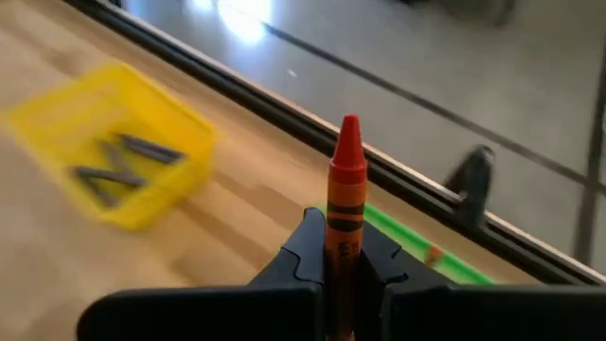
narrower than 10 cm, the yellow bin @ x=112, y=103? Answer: no
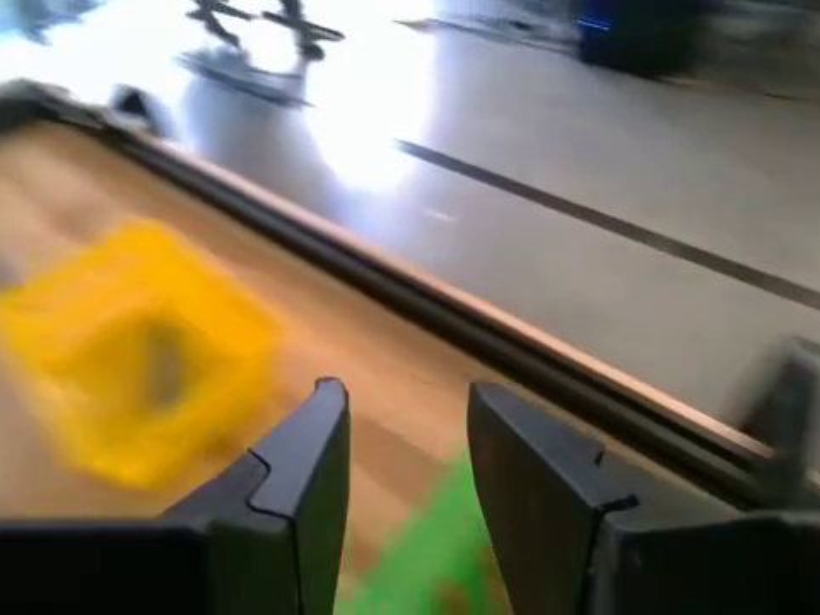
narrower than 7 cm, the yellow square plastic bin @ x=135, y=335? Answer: no
